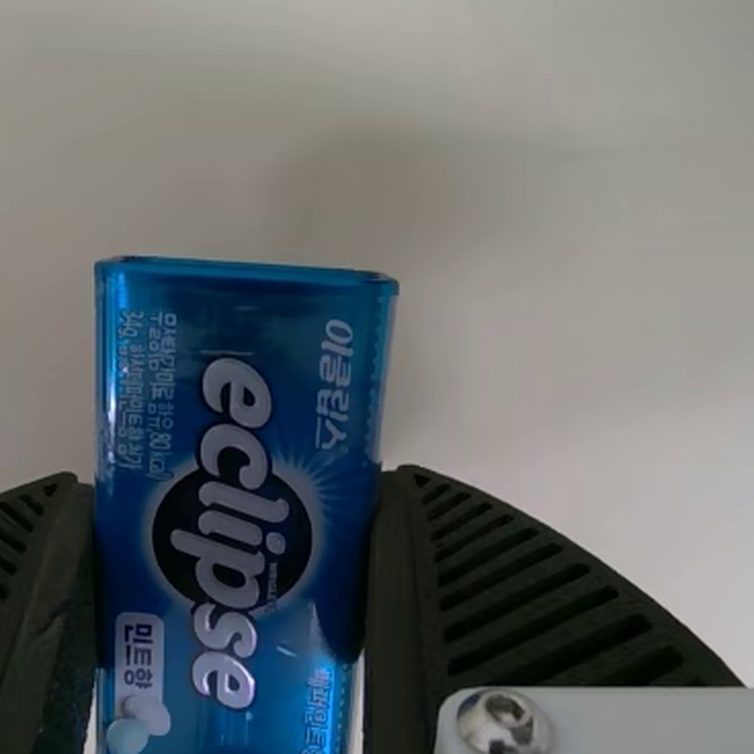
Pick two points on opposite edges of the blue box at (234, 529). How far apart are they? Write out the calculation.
Physical size: about 3.7 cm
Opposite edges: (95, 521), (364, 538)
Size in pixels = sqrt((364 - 95)^2 + (538 - 521)^2) = 270 px
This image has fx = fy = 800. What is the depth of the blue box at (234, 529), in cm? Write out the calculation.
Depth = focal length * physical size / size in pixels = 800 * 3.7 / 270 = 11.0 cm
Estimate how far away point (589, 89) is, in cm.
14.5
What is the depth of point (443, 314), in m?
0.148
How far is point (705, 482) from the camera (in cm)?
16.0
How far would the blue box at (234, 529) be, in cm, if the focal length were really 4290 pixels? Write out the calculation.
Depth = focal length * physical size / size in pixels = 4290 * 3.7 / 270 = 58.8 cm
